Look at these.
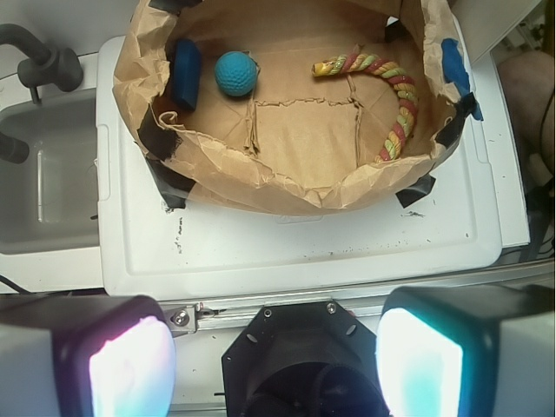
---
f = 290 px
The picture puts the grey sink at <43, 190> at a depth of 32.6 cm.
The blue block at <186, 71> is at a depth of 27.1 cm.
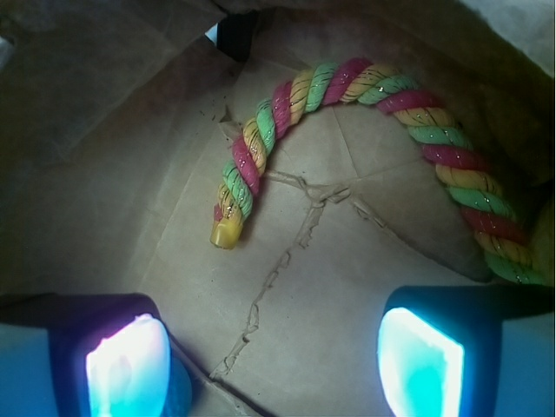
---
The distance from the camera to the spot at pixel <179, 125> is 14.6 cm.
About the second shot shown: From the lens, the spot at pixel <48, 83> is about 8.0 cm away.
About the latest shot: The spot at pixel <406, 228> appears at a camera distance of 12.6 cm.
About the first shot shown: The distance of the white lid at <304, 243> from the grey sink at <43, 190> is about 31.1 cm.
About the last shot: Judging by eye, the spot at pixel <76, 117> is 10.0 cm from the camera.
